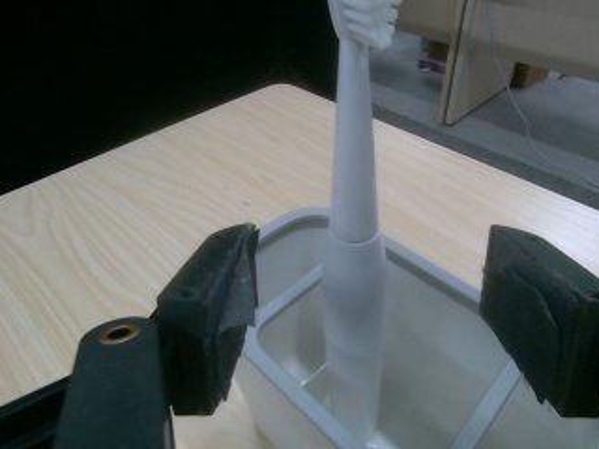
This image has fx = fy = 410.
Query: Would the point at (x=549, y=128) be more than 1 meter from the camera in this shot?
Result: Yes
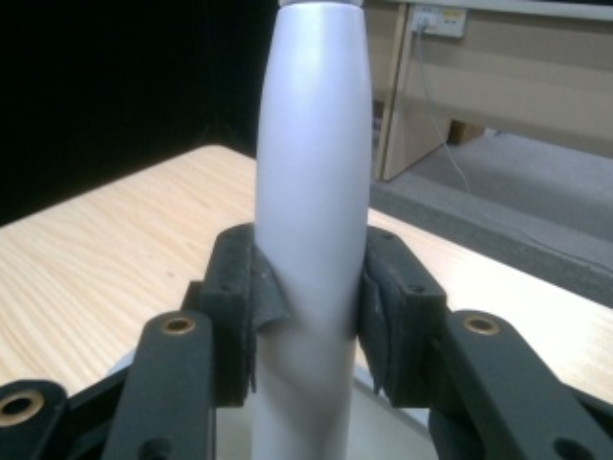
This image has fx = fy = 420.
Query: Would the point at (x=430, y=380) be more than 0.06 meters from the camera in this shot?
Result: Yes
